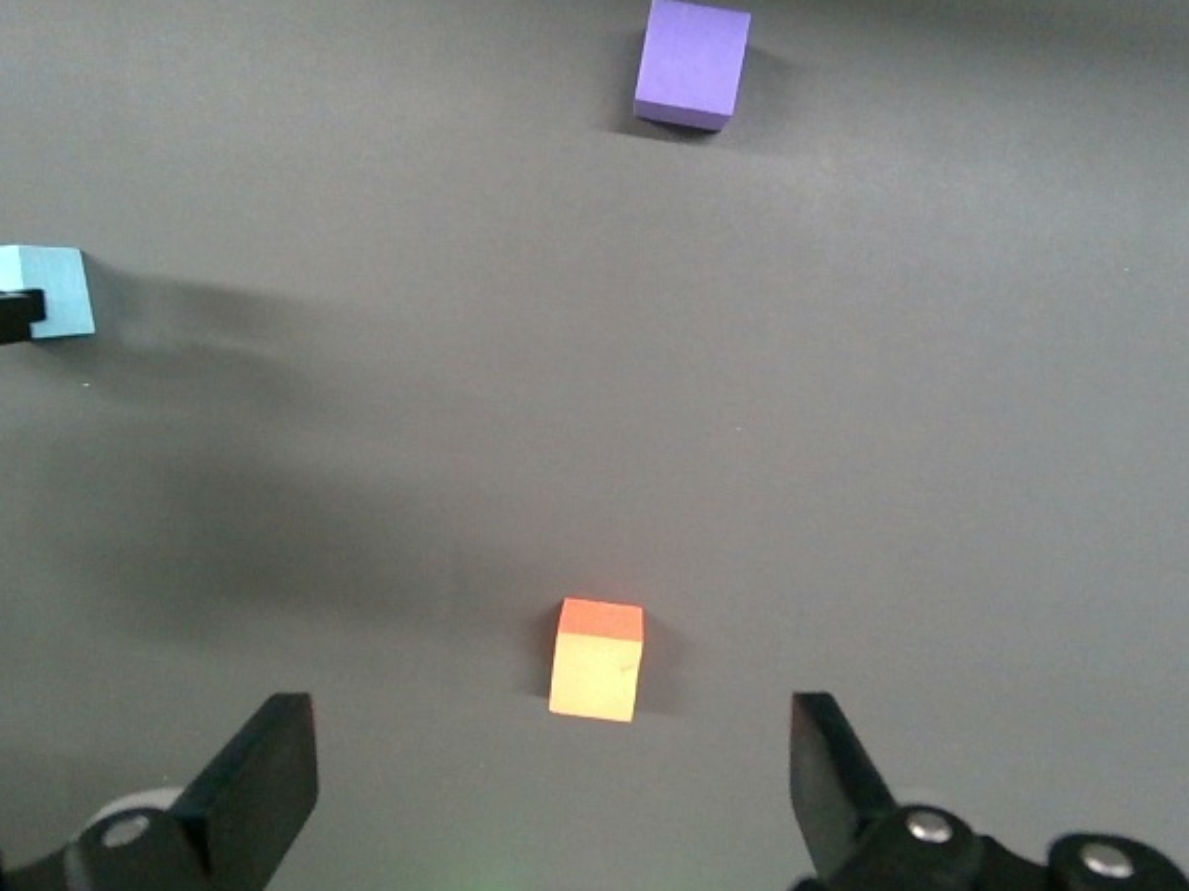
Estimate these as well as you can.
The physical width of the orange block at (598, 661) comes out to 6.2 centimetres.
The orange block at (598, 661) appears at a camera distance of 57.5 centimetres.
